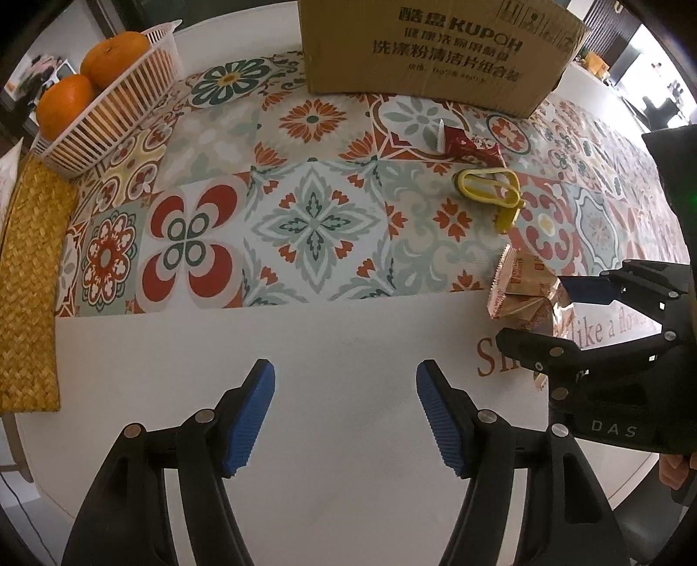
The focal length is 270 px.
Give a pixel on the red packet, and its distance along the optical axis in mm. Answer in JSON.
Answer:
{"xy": [466, 144], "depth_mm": 162}

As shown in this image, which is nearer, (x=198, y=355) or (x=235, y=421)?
(x=235, y=421)

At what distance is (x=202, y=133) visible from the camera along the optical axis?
182 mm

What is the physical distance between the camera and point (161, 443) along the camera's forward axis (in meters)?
0.061

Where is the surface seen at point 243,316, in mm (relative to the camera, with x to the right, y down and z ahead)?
(-62, 12, 154)

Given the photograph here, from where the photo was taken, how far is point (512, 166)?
0.181 m

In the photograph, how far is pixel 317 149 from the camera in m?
0.176

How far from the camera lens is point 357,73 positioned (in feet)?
0.539

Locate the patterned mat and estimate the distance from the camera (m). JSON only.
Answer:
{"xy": [314, 218], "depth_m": 0.167}

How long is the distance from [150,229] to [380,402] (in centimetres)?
20.8

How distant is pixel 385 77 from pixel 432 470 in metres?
0.298

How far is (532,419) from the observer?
14.3 centimetres

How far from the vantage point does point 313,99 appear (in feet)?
0.622

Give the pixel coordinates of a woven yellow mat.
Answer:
[31,283]

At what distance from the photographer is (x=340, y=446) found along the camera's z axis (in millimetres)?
141

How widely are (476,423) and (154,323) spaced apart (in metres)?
0.193

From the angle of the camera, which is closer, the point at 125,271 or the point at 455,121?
the point at 125,271

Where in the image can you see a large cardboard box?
[436,48]

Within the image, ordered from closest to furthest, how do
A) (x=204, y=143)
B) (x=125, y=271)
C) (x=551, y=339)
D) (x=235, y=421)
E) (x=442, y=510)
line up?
(x=235, y=421), (x=551, y=339), (x=442, y=510), (x=125, y=271), (x=204, y=143)

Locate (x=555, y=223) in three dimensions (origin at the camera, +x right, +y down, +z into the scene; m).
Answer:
(0.181, -0.062, 0.172)

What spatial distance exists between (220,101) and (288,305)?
0.221 meters
